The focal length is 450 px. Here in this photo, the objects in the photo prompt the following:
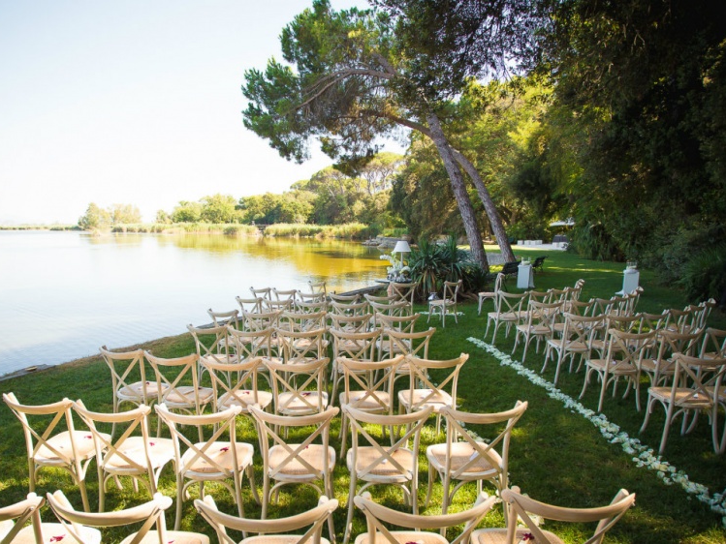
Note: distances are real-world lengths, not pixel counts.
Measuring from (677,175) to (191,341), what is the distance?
30.5ft

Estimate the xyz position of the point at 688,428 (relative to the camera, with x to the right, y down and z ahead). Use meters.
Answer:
(3.21, 1.55, 4.70)

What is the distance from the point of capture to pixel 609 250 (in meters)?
24.9

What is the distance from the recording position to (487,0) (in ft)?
23.9

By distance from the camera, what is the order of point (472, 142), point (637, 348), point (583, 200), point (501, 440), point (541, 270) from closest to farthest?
point (501, 440)
point (637, 348)
point (583, 200)
point (541, 270)
point (472, 142)

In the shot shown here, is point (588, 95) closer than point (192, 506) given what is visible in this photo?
No

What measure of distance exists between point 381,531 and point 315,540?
0.36 metres

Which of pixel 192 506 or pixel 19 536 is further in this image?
pixel 192 506

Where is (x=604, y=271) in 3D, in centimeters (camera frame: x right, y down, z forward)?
(1019, -2, 1992)

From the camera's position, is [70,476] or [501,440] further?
[501,440]

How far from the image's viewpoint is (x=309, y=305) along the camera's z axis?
264 inches

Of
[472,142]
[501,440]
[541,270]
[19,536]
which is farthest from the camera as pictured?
[472,142]

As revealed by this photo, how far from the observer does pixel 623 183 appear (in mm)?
9869

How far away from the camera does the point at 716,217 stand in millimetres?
8621

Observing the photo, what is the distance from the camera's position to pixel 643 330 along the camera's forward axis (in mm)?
7573

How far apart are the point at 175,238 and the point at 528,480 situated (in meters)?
59.6

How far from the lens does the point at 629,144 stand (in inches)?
365

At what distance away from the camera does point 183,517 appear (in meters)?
3.22

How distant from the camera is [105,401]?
535 cm

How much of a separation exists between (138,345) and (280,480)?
6405mm

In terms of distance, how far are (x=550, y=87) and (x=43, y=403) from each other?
10792mm

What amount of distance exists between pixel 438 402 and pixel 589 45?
599cm

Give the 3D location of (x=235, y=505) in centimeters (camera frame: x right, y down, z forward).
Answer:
(-100, 182, 343)
